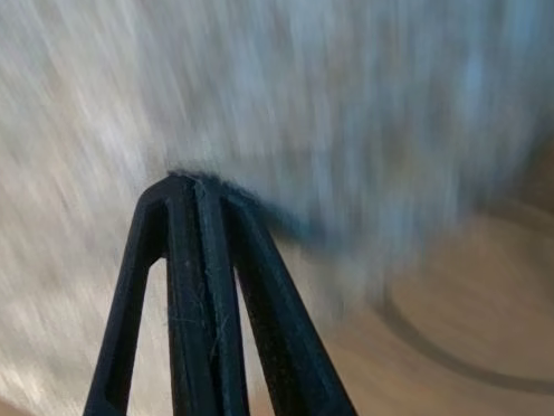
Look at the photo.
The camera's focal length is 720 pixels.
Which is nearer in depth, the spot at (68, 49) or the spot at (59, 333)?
spot at (68, 49)
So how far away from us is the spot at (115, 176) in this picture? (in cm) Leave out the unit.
15.0
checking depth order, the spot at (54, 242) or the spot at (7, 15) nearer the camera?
spot at (7, 15)
